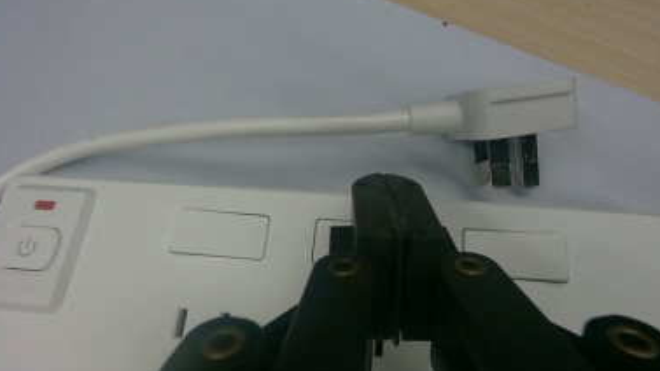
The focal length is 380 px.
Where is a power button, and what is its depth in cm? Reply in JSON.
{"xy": [28, 245], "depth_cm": 11.6}
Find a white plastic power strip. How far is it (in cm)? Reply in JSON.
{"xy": [119, 261], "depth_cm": 11.6}
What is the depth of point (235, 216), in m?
0.119
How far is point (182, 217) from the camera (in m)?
0.120
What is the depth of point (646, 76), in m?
0.185
